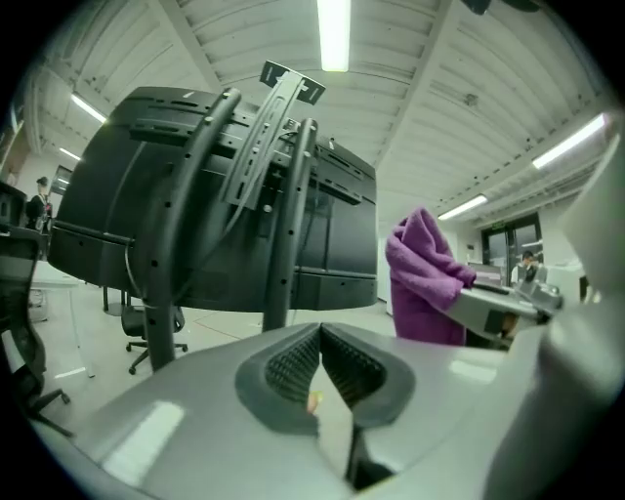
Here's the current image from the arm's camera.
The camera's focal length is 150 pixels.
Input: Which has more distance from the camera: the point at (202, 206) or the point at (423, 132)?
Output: the point at (423, 132)
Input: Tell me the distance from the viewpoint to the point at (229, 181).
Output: 25.4 cm
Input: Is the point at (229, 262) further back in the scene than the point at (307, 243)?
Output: no
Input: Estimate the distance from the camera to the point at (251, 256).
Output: 31.8 cm
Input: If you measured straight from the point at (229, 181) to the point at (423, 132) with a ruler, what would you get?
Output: 230.7 cm
